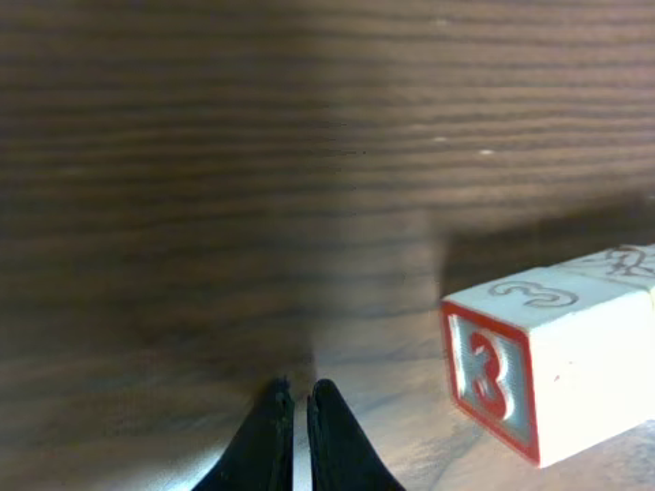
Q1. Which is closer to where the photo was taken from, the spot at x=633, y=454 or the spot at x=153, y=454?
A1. The spot at x=153, y=454

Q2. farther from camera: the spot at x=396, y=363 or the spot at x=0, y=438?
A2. The spot at x=396, y=363

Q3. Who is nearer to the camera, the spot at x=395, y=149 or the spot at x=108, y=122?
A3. The spot at x=108, y=122

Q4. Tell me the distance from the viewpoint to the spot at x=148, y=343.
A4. 87 millimetres

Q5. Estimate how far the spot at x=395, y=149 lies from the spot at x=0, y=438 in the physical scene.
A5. 99 millimetres

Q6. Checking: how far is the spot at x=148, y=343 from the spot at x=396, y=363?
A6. 58 millimetres

